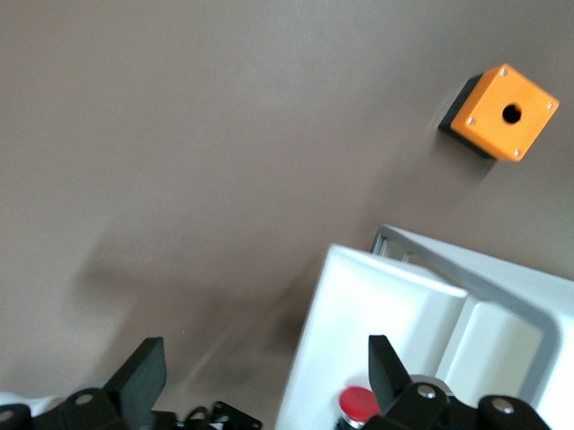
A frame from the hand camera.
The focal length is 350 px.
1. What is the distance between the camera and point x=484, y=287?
Roughly 229 millimetres.
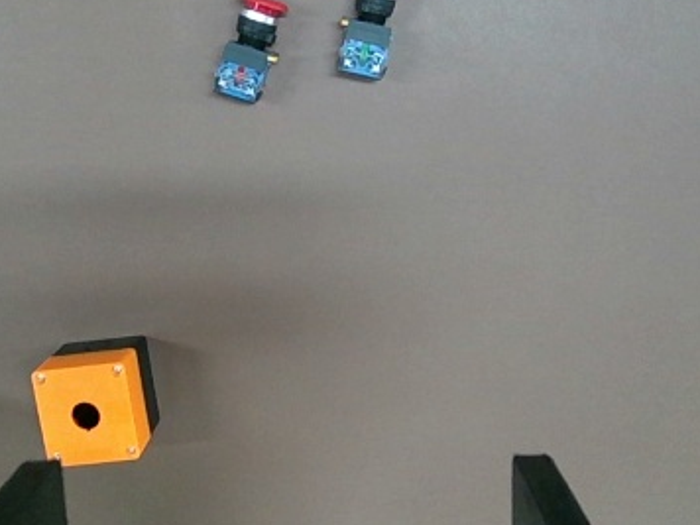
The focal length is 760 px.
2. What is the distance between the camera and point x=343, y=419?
Roughly 647 millimetres.
